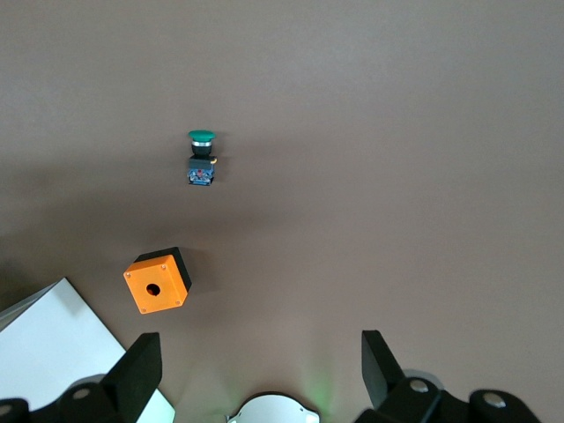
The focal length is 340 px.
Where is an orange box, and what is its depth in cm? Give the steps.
Pixel: (157, 279)
Edges: (130, 291), (187, 272)
Size in the image = √((187 − 130)² + (291 − 272)²) = 60 px
True size ≈ 9.2 cm
Depth = focal length × true size ÷ size in the image = 340 × 9.2 ÷ 60 = 52.1 cm
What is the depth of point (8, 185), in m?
0.539
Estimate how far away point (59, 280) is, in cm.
59.4
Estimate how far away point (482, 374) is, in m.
0.669
